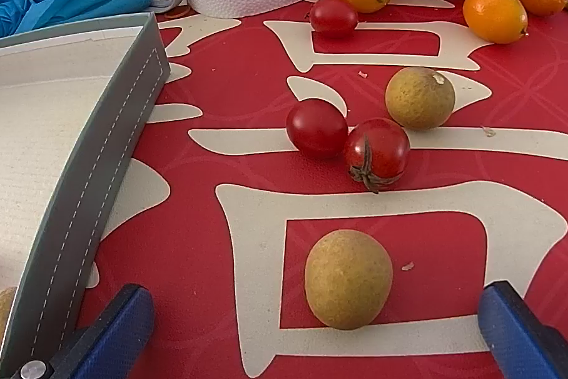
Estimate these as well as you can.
(1) how wide would u say the round brown fruit @ <349, 271> is
(A) 2 cm (B) 4 cm
Solution: (A)
(2) What's the depth of the round brown fruit @ <349, 271> in this frame?
(A) 3 cm (B) 10 cm (C) 6 cm
Solution: (B)
